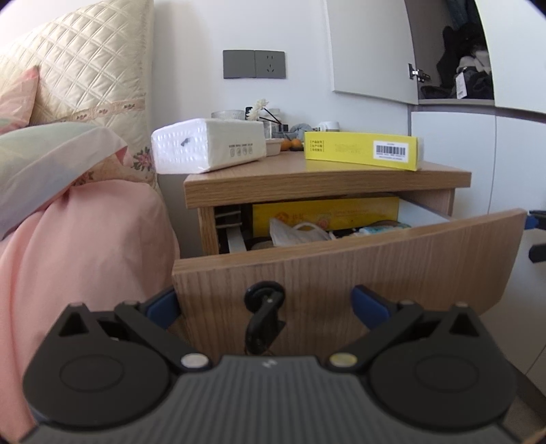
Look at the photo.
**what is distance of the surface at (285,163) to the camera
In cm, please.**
29.9 centimetres

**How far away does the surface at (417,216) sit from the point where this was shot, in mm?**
360 millimetres

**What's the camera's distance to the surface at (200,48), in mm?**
522 millimetres

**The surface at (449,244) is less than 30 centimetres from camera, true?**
yes

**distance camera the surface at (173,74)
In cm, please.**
52.9 centimetres

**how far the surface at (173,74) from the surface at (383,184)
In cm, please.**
57.7 centimetres

